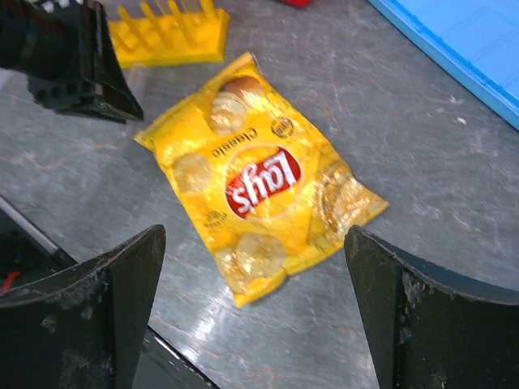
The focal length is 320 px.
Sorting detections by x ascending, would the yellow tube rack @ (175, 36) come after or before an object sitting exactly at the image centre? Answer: before
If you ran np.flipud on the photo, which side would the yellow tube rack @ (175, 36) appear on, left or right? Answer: left
